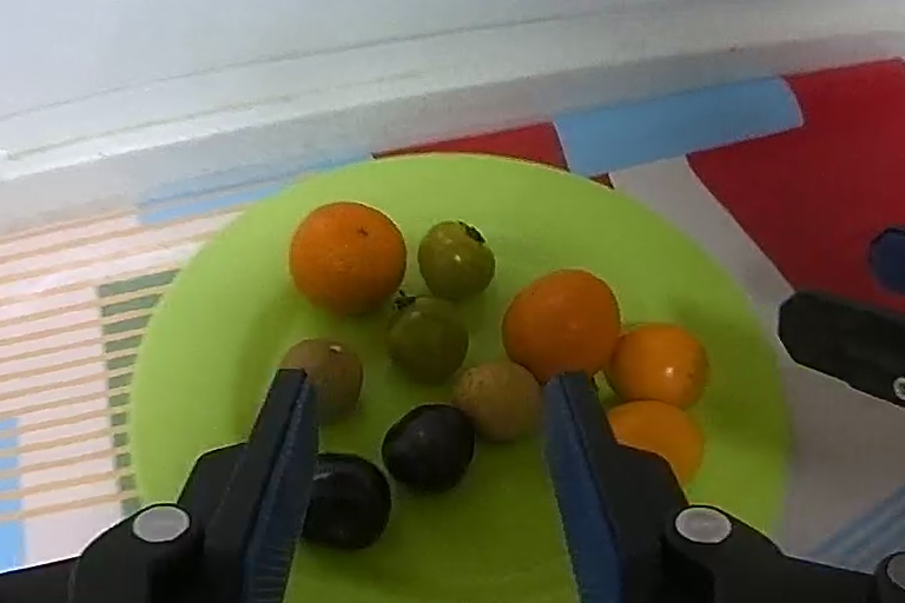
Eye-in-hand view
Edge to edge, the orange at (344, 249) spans 4 cm.
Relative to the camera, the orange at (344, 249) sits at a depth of 24 cm.
